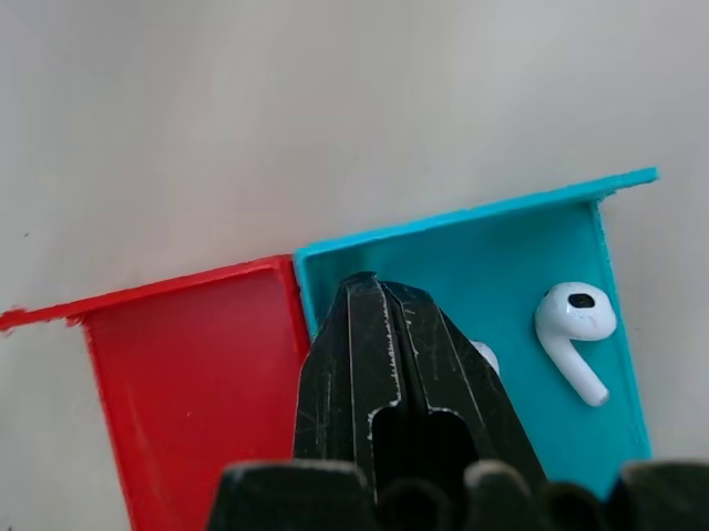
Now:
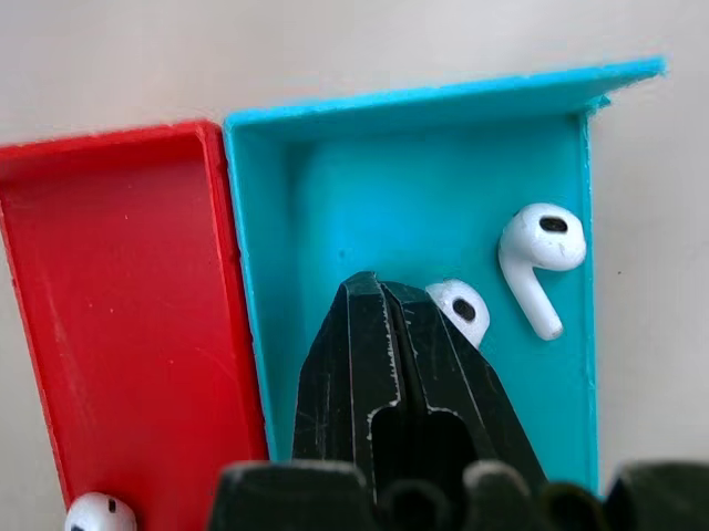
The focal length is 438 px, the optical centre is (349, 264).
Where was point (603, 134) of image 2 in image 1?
[610, 213]
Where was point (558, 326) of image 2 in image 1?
[604, 393]
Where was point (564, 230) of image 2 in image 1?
[592, 304]
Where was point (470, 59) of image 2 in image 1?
[483, 163]
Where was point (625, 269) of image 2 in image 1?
[653, 329]
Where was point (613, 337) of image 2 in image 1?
[654, 394]
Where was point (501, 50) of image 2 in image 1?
[508, 153]
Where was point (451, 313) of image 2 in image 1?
hidden
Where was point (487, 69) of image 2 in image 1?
[499, 169]
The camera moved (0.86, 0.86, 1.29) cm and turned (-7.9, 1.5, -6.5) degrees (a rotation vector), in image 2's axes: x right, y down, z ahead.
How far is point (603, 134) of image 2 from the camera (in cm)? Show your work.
Same point in image 1: (610, 213)
Lens distortion: small
Corrected for the turn = (610, 213) rotated by (7.9, -1.5, 6.5) degrees = (608, 182)
Shift in y = 182 - 134 = 48 px
Pixels from centre = 182 - 264 = -82 px
Depth = (focal length * move down - pixels from centre * move ahead) / shift = (438 * 0.86 - (-82) * 1.29) / 48 = (376.68 - (-105.78)) / 48 = 482.46 / 48 = 10.1 cm
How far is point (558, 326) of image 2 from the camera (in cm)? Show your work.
Same point in image 1: (604, 393)
Lens distortion: small
Corrected for the turn = (604, 393) rotated by (7.9, -1.5, 6.5) degrees = (569, 354)
Shift in y = 354 - 326 = 28 px
Pixels from centre = 354 - 264 = 90 px
Depth = (focal length * move down - pixels from centre * move ahead) / shift = (438 * 0.86 - 90 * 1.29) / 28 = (376.68 - 116.1) / 28 = 260.58 / 28 = 9.3 cm
